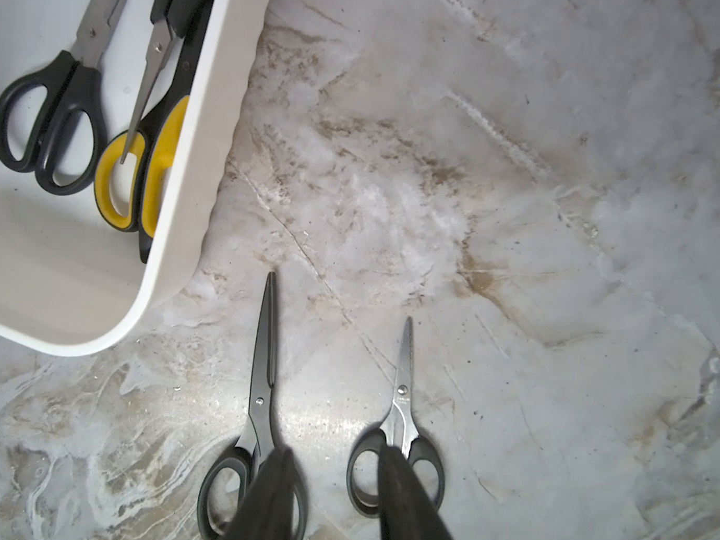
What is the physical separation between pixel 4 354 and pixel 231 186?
0.660 feet

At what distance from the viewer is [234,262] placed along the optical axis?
0.701ft

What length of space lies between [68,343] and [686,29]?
0.325 meters

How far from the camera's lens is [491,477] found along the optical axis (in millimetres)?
222

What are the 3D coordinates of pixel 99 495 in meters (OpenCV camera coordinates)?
(-0.186, 0.150, 0.240)

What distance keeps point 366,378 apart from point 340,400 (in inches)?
0.84

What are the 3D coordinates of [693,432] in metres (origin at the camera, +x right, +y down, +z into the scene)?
(0.187, 0.085, 0.212)

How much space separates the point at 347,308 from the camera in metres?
0.213

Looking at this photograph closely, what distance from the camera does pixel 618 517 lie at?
221 mm

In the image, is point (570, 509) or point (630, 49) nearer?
point (630, 49)

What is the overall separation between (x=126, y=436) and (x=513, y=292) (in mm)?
266

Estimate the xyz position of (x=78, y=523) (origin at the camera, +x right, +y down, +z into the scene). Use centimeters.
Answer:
(-20.5, 17.2, 24.4)

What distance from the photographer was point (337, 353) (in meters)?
0.217

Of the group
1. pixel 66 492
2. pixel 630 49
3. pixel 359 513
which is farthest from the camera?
pixel 66 492

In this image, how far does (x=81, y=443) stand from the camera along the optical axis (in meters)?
0.235

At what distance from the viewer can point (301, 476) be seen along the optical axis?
0.750ft

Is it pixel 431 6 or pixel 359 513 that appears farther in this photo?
pixel 359 513

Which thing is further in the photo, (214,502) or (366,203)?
(214,502)

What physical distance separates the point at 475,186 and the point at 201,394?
0.208 meters

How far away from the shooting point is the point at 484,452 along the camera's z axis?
0.721ft

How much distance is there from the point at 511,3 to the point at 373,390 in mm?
214

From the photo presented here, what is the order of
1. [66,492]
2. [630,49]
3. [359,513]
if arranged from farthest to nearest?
[66,492], [359,513], [630,49]

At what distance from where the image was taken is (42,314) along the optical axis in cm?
16.0
